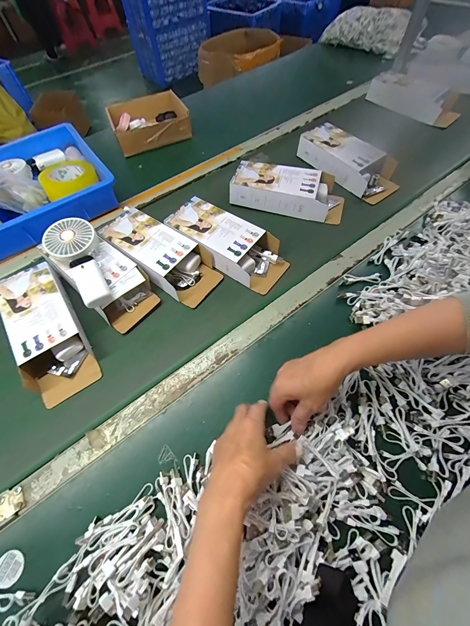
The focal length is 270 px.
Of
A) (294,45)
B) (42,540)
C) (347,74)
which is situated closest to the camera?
(42,540)

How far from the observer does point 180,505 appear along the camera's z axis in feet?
1.118

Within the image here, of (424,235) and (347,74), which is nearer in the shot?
(424,235)

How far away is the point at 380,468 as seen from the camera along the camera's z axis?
14.07 inches

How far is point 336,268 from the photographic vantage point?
535 mm

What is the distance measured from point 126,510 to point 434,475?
0.400m

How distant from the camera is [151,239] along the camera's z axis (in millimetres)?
534

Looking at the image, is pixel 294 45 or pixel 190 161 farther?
pixel 294 45

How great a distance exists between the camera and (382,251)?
0.531 m

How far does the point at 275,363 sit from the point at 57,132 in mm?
836

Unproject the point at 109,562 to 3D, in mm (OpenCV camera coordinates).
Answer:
(-142, 283, 309)

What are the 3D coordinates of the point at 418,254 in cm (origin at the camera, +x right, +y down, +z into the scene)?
(33.0, -10.6, 49.0)

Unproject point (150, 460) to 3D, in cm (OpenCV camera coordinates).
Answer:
(-11.9, 20.6, 38.2)

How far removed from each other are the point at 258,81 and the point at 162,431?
1457 mm

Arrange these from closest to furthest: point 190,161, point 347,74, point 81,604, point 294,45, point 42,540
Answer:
point 81,604
point 42,540
point 190,161
point 347,74
point 294,45

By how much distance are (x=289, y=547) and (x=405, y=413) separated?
0.240 metres

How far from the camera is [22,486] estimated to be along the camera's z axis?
37.7 cm

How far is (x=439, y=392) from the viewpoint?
40.2cm

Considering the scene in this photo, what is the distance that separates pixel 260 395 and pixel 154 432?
16.6 cm

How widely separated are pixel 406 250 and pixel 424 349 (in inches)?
10.88

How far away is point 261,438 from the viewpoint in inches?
12.09

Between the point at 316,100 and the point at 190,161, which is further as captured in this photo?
the point at 316,100

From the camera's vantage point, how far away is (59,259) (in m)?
0.484
